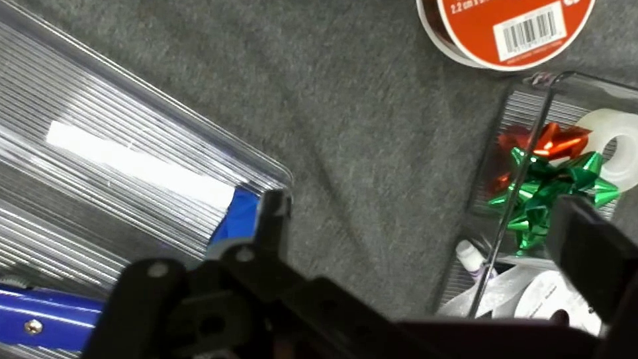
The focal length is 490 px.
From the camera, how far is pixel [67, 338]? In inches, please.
10.2 in

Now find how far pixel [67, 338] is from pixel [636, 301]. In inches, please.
10.2 in

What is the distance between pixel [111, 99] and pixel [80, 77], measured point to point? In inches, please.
0.7 in

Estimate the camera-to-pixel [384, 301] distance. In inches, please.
13.1 in

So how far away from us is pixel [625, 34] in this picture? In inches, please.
11.6 in

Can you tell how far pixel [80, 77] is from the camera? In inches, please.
10.4 in

